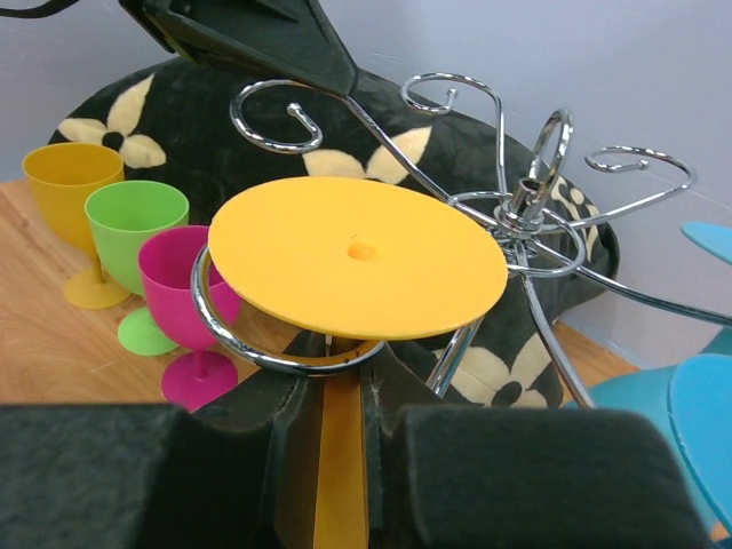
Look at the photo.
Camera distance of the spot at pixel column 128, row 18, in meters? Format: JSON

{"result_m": 0.711}

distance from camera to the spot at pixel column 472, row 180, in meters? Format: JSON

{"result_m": 0.406}

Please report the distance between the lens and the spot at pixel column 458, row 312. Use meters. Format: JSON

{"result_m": 0.095}

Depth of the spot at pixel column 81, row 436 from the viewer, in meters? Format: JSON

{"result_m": 0.033}

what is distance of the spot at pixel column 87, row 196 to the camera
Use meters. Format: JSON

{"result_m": 0.408}

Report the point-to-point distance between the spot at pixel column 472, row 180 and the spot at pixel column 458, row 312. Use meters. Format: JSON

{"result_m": 0.335}

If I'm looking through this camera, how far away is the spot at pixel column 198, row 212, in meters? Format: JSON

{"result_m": 0.528}

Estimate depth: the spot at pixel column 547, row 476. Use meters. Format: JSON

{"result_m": 0.031}

